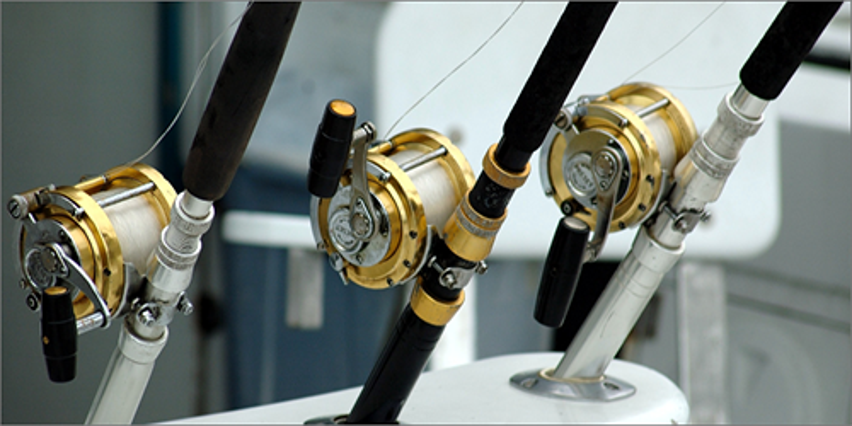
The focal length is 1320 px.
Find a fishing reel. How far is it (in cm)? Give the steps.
Location: (605, 178)
Edge pixels: (535, 317), (653, 86)
Span in pixels = √((653 − 535)² + (317 − 86)²) = 259 px
Physical span ≈ 21.9 cm
Distance = focal length × physical span ÷ span in pixels = 1320 × 21.9 ÷ 259 = 111.6 cm
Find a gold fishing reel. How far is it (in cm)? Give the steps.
Location: (91, 237)
Edge pixels: (24, 287), (167, 181)
Span in pixels = √((167 − 24)² + (287 − 181)²) = 178 px
Physical span ≈ 12.5 cm
Distance = focal length × physical span ÷ span in pixels = 1320 × 12.5 ÷ 178 = 92.7 cm
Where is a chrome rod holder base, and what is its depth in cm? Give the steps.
Location: (571, 385)
Edge pixels: (510, 380), (634, 392)
Span in pixels = √((634 − 510)² + (392 − 380)²) = 125 px
Physical span ≈ 11.5 cm
Distance = focal length × physical span ÷ span in pixels = 1320 × 11.5 ÷ 125 = 121.4 cm
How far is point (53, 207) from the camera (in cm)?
93.1
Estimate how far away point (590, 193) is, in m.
1.108
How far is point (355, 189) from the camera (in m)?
0.981
